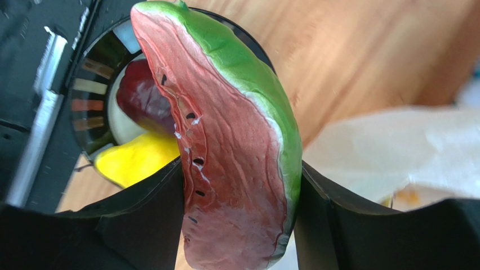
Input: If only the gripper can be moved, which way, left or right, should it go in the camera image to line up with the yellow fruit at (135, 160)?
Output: Left
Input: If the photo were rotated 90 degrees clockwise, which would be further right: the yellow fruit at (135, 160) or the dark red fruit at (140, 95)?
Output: The dark red fruit
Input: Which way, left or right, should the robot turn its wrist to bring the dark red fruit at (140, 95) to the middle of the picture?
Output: Left
